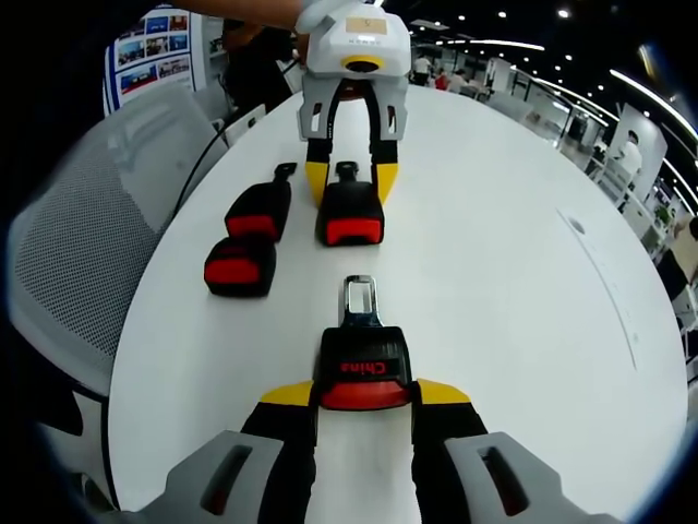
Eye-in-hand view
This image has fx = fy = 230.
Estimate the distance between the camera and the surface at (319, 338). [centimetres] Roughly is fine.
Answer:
Around 15 centimeters.
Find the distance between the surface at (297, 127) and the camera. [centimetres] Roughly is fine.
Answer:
Around 40 centimeters.
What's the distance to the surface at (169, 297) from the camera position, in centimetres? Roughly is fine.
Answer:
Around 16 centimeters.
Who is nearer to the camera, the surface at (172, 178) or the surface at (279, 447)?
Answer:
The surface at (279, 447).
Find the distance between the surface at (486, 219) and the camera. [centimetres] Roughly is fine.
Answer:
Around 23 centimeters.
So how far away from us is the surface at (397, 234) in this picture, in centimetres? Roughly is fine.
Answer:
Around 21 centimeters.
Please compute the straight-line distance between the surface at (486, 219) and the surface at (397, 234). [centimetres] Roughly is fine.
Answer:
Around 12 centimeters.
